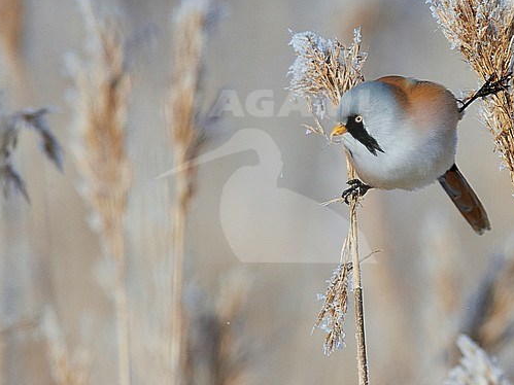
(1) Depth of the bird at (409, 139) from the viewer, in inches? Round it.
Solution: 19 in.
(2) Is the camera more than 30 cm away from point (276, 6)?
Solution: Yep.
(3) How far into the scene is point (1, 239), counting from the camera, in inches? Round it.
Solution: 26 in.
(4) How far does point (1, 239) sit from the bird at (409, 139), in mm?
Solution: 301 mm.
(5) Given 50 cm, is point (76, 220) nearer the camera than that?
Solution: Nope.
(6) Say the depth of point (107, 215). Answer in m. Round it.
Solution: 0.60 m.
